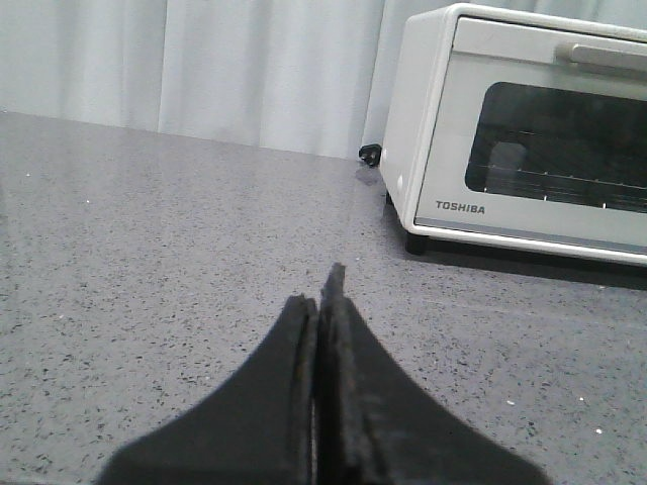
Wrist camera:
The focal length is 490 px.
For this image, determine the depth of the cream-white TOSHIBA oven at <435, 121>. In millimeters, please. 387mm from the camera.
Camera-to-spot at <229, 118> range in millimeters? The depth is 761mm.
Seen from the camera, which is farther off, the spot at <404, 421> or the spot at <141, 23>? The spot at <141, 23> is further away.
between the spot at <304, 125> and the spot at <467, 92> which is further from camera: the spot at <304, 125>
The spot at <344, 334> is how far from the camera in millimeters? The spot at <344, 334> sits about 97mm away.
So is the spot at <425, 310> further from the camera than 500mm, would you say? no
